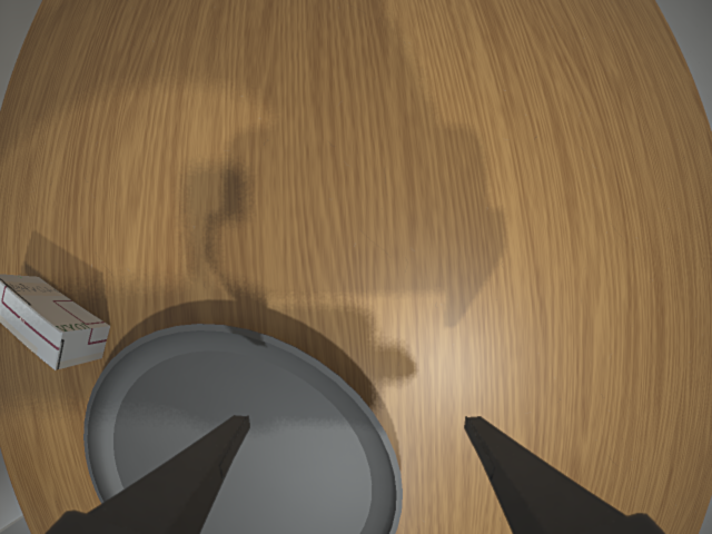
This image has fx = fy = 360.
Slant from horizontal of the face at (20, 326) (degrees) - 0°
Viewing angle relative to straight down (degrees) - 4°
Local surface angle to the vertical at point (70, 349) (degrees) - 0°
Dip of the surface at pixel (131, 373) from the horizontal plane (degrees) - 29°
